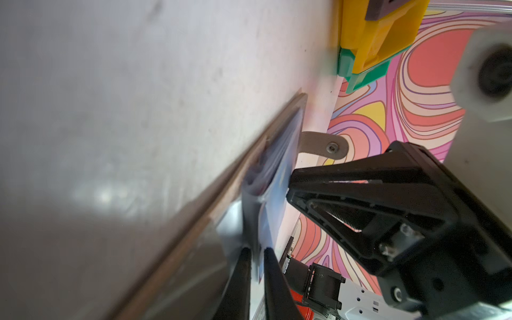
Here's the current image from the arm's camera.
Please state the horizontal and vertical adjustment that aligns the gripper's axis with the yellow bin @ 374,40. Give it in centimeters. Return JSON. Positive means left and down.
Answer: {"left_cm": -10.8, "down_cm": -10.4}
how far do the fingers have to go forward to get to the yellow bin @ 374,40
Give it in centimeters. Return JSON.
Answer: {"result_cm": 12.7}
